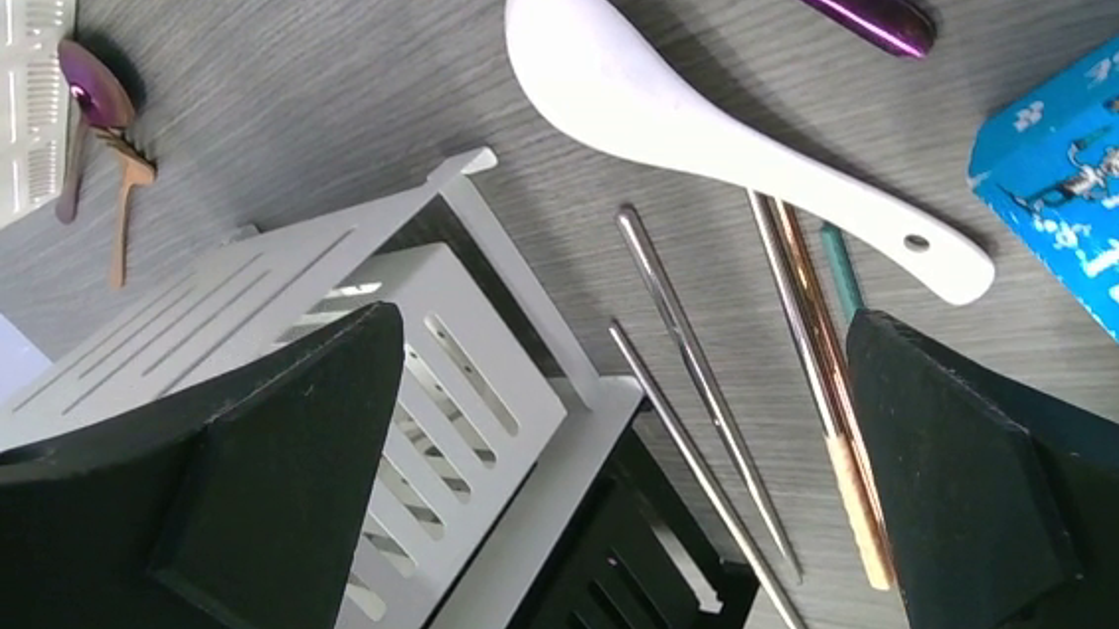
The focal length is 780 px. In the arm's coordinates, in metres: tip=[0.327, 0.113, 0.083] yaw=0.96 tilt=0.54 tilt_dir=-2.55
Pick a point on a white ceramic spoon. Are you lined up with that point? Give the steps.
White ceramic spoon: pixel (600, 84)
Going straight down, the gripper lands at: (739, 170)
Error right in the image ≈ -0.034 m
Error up in the image ≈ 0.018 m
Image right, in the arm's axes = (cos(yaw), sin(yaw)) = (cos(0.96), sin(0.96)) = (0.574, 0.819)
Image up, in the arm's axes = (-sin(yaw), cos(yaw)) = (-0.819, 0.574)
Move = error right · image right + error up · image up = -0.034 · (0.574, 0.819) + 0.018 · (-0.819, 0.574) = (-0.034, -0.018) m
New position = tip + move = (0.327, 0.113) + (-0.034, -0.018) = (0.293, 0.095) m
Distance to move = √((-0.034)² + (-0.018)²) = 0.038 m
Lined up (within 0.02 m)? 0.038 ≥ 0.02, so no
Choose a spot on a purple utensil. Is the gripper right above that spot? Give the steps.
Purple utensil: pixel (884, 18)
Going straight down, the gripper lands at: (739, 170)
Error right in the image ≈ 0.025 m
Error up in the image ≈ 0.042 m
Image right, in the arm's axes = (cos(yaw), sin(yaw)) = (cos(0.96), sin(0.96)) = (0.574, 0.819)
Image up, in the arm's axes = (-sin(yaw), cos(yaw)) = (-0.819, 0.574)
Move = error right · image right + error up · image up = 0.025 · (0.574, 0.819) + 0.042 · (-0.819, 0.574) = (-0.020, 0.045) m
New position = tip + move = (0.327, 0.113) + (-0.020, 0.045) = (0.307, 0.158) m
Distance to move = √((-0.020)² + 0.045²) = 0.049 m
Lined up (within 0.02 m)? 0.049 ≥ 0.02, so no
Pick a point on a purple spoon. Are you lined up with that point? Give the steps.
Purple spoon: pixel (103, 103)
Going straight down, the gripper lands at: (739, 170)
Error right in the image ≈ -0.281 m
Error up in the image ≈ -0.057 m (measured in the arm's xy plane; from this camera angle, the point appears above the landing spot)
Image right, in the arm's axes = (cos(yaw), sin(yaw)) = (cos(0.96), sin(0.96)) = (0.574, 0.819)
Image up, in the arm's axes = (-sin(yaw), cos(yaw)) = (-0.819, 0.574)
Move = error right · image right + error up · image up = -0.281 · (0.574, 0.819) + (-0.057) · (-0.819, 0.574) = (-0.115, -0.263) m
New position = tip + move = (0.327, 0.113) + (-0.115, -0.263) = (0.212, -0.150) m
Distance to move = √((-0.115)² + (-0.263)²) = 0.287 m
Lined up (within 0.02 m)? 0.287 ≥ 0.02, so no
